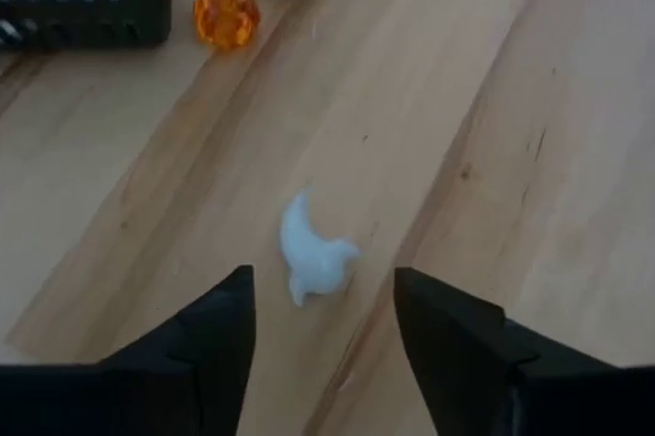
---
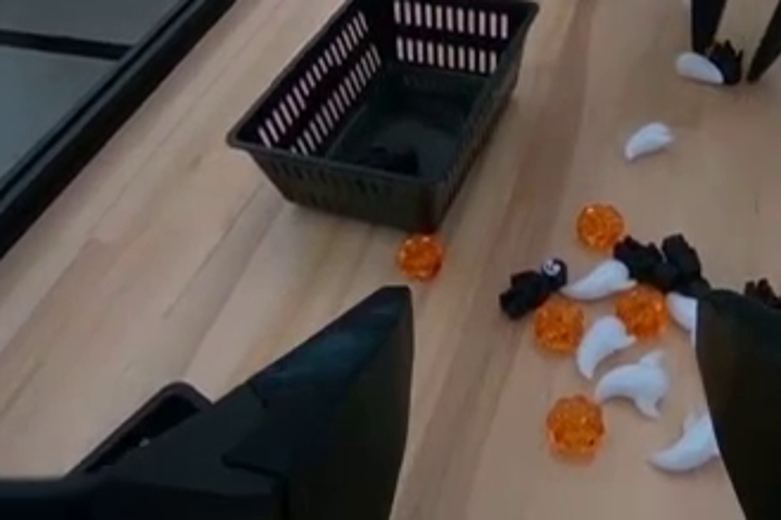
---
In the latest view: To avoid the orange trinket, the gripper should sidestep left.
